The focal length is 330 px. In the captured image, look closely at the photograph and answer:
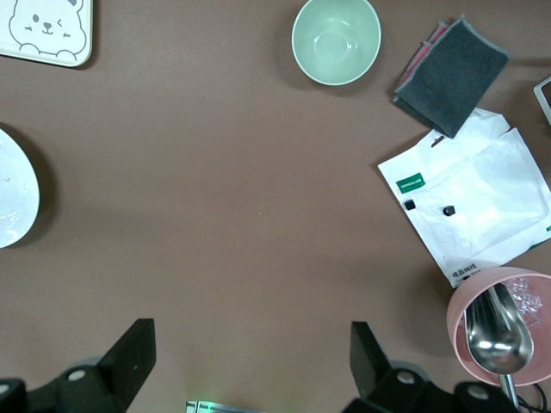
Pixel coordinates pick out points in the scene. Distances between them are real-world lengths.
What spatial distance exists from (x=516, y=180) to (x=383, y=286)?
276mm

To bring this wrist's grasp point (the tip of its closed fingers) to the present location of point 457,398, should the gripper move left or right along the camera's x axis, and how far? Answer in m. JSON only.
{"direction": "right", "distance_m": 0.064}

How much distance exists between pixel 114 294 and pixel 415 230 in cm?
55.0

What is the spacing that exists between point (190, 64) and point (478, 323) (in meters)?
0.612

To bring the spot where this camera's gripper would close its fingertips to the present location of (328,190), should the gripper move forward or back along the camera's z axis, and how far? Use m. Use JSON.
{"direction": "forward", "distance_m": 0.386}

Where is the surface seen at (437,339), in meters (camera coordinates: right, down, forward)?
(0.296, 0.244, 0.612)

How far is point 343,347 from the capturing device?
623 millimetres

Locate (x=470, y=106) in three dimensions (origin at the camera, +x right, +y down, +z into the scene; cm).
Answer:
(29.0, -15.3, 49.6)

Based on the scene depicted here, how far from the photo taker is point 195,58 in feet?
1.660

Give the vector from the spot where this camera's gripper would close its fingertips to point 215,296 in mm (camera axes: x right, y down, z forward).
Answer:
(-102, 101, 442)

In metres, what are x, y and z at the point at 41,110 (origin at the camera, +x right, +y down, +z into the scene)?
(-0.381, -0.157, 0.533)

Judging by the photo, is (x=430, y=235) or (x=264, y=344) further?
(x=264, y=344)

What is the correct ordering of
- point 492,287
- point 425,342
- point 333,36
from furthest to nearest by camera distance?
point 425,342
point 492,287
point 333,36

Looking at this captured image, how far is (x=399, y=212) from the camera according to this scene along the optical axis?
0.555 metres

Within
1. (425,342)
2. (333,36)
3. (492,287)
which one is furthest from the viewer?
(425,342)

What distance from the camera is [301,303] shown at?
0.604 meters

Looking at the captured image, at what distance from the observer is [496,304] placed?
1.718ft

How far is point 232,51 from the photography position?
19.75 inches

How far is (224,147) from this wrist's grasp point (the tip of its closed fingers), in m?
0.413

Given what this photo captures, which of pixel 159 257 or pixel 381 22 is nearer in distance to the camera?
pixel 381 22

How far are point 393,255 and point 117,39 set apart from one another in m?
0.565

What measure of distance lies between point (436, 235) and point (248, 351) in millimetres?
403

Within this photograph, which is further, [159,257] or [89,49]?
[159,257]

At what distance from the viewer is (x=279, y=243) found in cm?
57.6

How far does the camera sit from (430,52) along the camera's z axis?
1.555 feet

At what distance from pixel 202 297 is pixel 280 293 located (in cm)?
14.2

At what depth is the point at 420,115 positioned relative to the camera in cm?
50.5
